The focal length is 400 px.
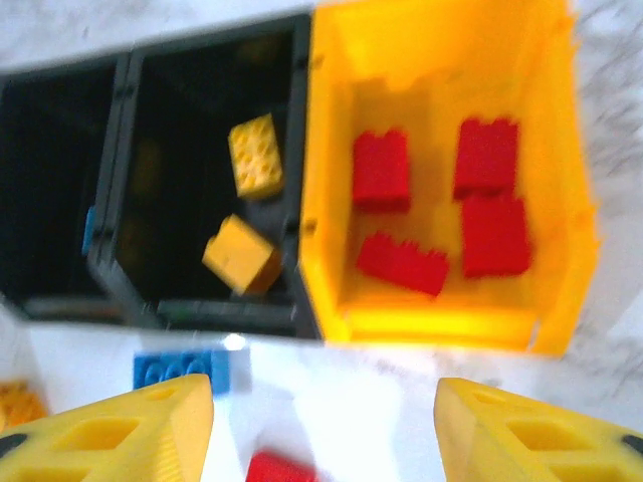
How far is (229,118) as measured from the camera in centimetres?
30.7

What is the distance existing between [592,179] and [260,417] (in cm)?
25.0

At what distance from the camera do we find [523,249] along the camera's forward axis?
0.200 m

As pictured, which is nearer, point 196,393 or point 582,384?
point 196,393

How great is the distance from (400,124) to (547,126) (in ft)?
0.341

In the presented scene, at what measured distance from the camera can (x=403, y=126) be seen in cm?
26.3

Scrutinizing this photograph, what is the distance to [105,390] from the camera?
0.298 meters

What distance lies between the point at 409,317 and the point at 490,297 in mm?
60

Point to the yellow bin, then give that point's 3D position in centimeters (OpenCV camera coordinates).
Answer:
[563, 201], at (10.0, -1.8, 16.3)

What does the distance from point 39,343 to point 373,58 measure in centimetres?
34.2

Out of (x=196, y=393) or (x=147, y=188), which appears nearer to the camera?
(x=196, y=393)

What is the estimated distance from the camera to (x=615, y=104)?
23.1 cm

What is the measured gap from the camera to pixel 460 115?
25.3 cm

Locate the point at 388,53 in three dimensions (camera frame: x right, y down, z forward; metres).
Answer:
(0.040, -0.113, 0.232)

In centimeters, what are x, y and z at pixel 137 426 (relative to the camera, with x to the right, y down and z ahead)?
(-3.2, 3.1, 6.8)

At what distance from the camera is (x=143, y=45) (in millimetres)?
246

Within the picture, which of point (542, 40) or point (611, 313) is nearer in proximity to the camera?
point (542, 40)

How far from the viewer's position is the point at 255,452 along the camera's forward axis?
0.835 feet
